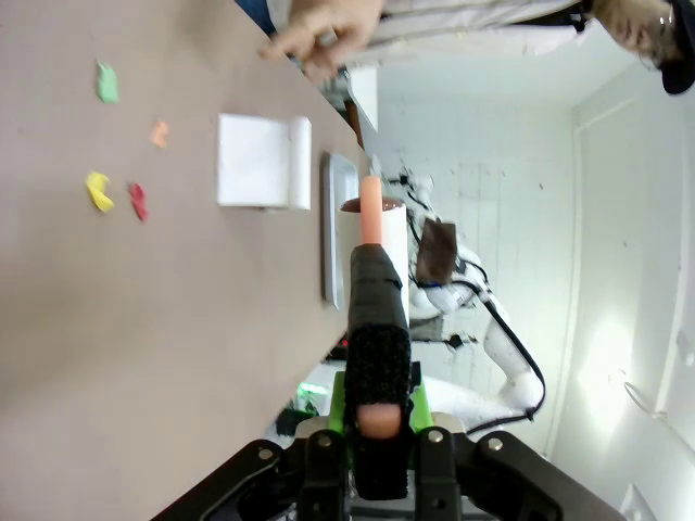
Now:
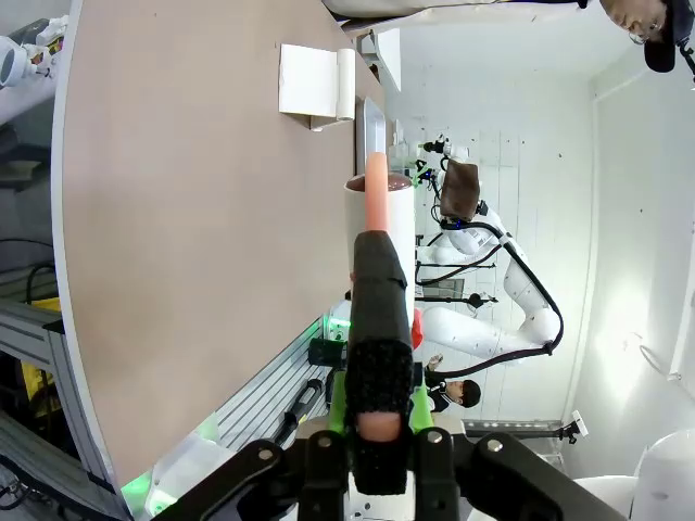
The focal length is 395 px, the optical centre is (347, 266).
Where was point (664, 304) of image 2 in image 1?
[648, 340]
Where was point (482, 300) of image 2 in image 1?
[462, 340]
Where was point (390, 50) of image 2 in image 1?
[366, 89]
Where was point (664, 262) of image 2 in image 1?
[648, 297]
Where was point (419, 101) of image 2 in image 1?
[398, 133]
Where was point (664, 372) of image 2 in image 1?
[648, 410]
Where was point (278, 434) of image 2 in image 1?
hidden
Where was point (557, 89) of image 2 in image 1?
[539, 119]
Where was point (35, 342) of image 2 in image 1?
out of view
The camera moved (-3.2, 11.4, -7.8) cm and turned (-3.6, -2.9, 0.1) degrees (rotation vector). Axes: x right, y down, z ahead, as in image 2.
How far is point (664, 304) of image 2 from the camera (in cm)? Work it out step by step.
Match in image 1: (648, 340)
Lens distortion: too large to triangulate
Depth ≈ 211.4 cm
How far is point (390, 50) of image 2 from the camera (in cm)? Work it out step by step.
Match in image 1: (366, 89)
Lens distortion: too large to triangulate
Depth ≈ 145.6 cm
